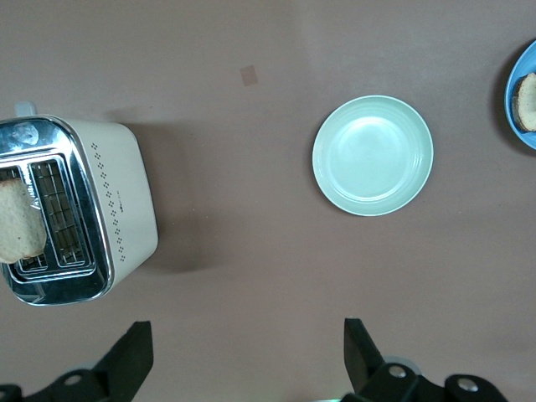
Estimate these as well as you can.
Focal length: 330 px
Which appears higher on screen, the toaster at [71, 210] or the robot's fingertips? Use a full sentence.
In the shot, the toaster at [71, 210] appears higher than the robot's fingertips.

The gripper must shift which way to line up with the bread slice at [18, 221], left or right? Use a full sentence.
Measured against the claw, the bread slice at [18, 221] lies left.

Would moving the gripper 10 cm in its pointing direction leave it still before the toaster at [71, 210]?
Yes

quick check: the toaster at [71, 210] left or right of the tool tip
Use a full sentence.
To reach the toaster at [71, 210], the hand has to go left.

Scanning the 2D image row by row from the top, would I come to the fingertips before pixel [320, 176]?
No.

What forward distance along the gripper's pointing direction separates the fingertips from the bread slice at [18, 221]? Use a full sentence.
Only counting the approach direction, the bread slice at [18, 221] is forward of the fingertip plane by 25.0 cm.

